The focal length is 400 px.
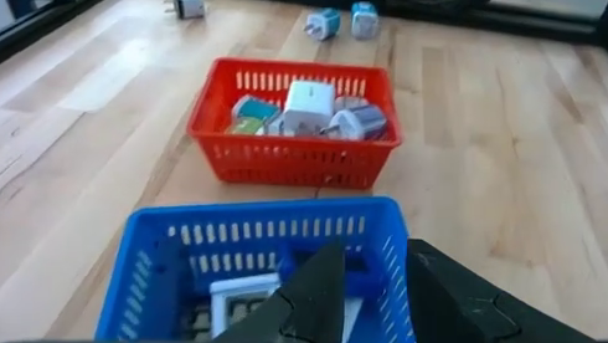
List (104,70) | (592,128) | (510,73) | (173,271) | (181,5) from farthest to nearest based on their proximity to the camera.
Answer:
1. (181,5)
2. (510,73)
3. (104,70)
4. (592,128)
5. (173,271)

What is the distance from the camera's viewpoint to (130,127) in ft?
1.260

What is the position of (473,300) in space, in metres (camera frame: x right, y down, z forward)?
(0.030, 0.023, 0.068)

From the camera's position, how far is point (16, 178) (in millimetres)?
332

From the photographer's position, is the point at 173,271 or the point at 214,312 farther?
the point at 173,271

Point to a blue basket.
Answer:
(262, 267)

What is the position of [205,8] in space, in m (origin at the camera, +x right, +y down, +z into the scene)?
(-0.139, -0.233, 0.596)

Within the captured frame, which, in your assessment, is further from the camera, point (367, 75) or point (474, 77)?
point (474, 77)

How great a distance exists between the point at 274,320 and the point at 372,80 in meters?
0.327

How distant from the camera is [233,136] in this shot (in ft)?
0.949

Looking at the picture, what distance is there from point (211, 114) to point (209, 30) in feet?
0.838

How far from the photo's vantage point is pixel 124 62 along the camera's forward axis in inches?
18.56

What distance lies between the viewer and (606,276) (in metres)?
0.267

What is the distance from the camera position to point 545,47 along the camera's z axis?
0.552 m

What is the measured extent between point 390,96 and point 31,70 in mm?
382

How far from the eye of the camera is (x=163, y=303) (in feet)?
0.718

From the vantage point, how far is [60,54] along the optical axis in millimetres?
482

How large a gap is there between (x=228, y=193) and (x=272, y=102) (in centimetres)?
10.4
